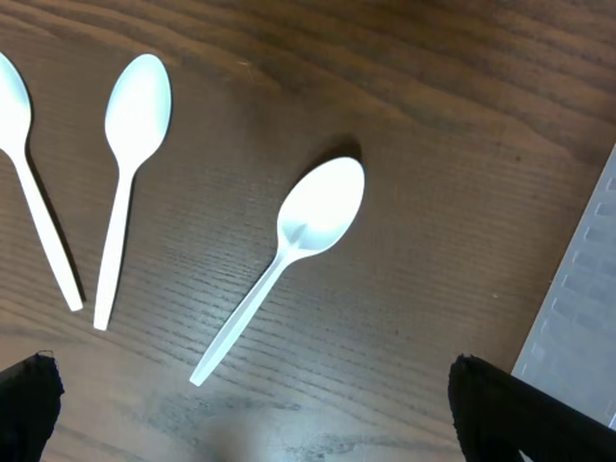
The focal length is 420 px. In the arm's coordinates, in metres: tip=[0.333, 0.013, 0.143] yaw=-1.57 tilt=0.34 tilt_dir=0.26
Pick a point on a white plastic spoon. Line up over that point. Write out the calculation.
White plastic spoon: at (321, 204)
Where the gripper would land: (271, 255)
Gap right in the image ≈ 0.027 m
Gap up in the image ≈ 0.031 m
Image right, in the arm's axes = (cos(yaw), sin(yaw)) = (cos(-1.57), sin(-1.57)) = (0.001, -1.000)
Image up, in the arm's axes = (-sin(yaw), cos(yaw)) = (1.000, 0.001)
Move = gap right · image right + gap up · image up = 0.027 · (0.001, -1.000) + 0.031 · (1.000, 0.001) = (0.031, -0.027) m
Goal = tip + move = (0.333, 0.013) + (0.031, -0.027) = (0.364, -0.014) m
Distance to move = √(0.031² + (-0.027)²) = 0.041 m
Lined up before moving (within 0.02 m)? 0.041 ≥ 0.02, so no
